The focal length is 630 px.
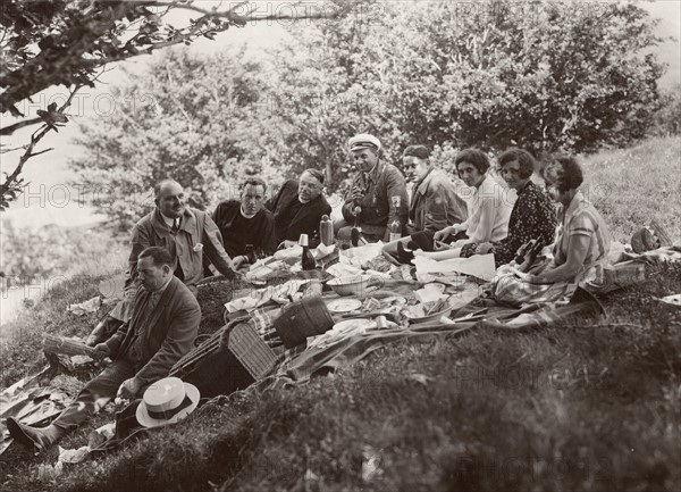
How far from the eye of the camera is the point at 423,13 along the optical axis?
771 inches

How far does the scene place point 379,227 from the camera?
8.64 metres

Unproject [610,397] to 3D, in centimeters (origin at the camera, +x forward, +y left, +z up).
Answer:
(309, -131, -74)

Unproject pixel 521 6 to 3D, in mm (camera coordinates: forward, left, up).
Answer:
(18453, -5265, 6966)

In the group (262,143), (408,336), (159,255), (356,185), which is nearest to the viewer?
(408,336)

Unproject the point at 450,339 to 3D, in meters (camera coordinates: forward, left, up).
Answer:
(4.41, -0.76, -0.65)

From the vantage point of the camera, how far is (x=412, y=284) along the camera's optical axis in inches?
252

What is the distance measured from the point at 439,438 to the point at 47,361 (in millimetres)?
6492

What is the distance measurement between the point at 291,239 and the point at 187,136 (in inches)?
920

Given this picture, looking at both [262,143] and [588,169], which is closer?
[588,169]

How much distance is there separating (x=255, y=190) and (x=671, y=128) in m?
15.8

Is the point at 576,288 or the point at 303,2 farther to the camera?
the point at 576,288

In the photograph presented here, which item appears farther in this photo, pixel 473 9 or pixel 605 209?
pixel 473 9

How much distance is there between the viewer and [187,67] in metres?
34.8

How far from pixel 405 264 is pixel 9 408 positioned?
430cm

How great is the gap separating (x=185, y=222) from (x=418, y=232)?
2716 millimetres

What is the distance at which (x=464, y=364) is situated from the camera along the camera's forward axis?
361cm

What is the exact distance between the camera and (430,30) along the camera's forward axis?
64.1 ft

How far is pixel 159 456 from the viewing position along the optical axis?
4.12 metres

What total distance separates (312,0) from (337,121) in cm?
1911

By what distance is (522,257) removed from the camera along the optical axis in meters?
5.89

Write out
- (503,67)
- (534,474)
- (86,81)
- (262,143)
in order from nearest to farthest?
(534,474) → (86,81) → (503,67) → (262,143)

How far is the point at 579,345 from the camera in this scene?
3721mm
